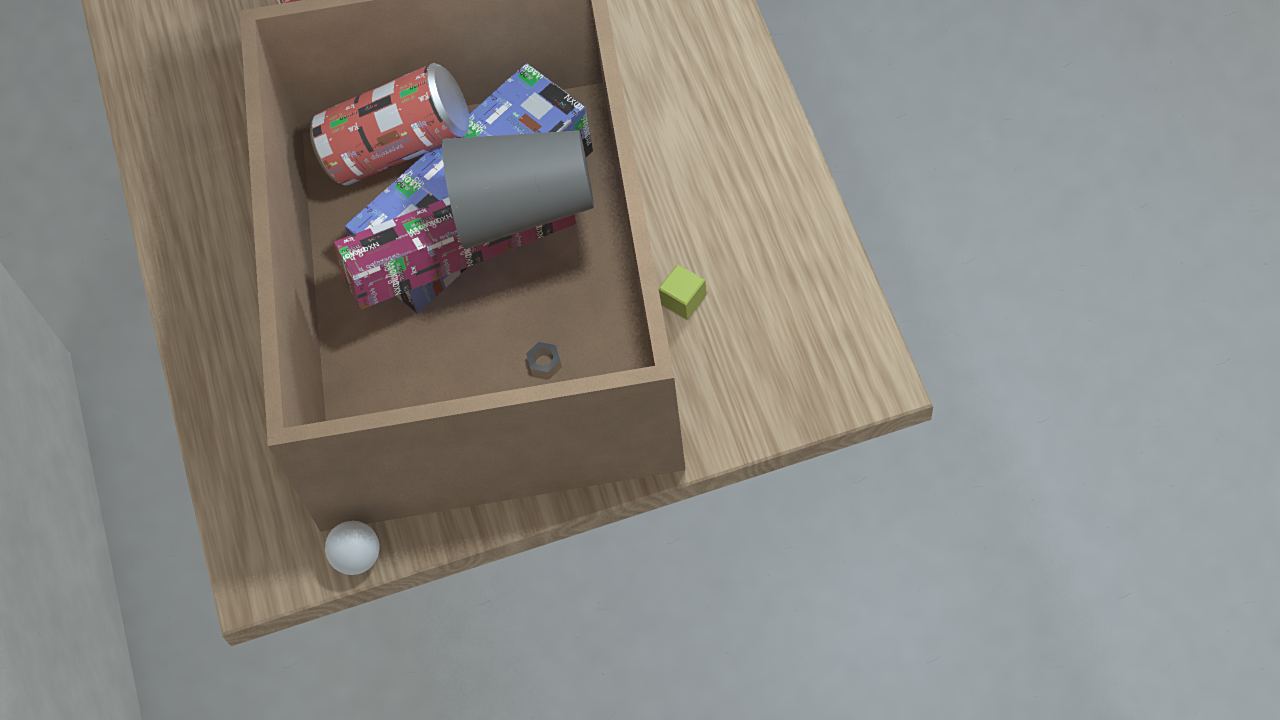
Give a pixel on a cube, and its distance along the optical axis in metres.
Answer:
(682, 291), 1.542 metres

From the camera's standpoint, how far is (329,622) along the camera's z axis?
244.6 centimetres

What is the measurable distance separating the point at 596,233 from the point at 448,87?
17.8 cm

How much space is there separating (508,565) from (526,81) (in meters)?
1.012

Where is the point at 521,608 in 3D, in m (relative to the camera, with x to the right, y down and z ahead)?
(-0.156, 0.327, 2.435)

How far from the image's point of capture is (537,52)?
161.9 cm

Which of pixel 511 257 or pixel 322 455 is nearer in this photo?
pixel 322 455

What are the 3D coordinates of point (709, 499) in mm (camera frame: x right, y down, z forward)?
(93, 187, 2486)

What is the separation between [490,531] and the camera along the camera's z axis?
148.8cm

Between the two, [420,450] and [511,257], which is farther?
[511,257]

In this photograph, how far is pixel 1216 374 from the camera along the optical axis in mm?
2515

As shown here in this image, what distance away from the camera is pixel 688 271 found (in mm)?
1550

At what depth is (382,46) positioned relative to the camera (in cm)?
157.9

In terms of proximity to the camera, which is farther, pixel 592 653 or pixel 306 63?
pixel 592 653

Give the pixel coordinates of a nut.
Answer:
(540, 352)

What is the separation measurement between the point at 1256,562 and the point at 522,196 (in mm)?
1374

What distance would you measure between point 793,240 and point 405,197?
332 mm

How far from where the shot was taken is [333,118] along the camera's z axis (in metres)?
1.555

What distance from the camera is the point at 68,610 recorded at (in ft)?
7.277
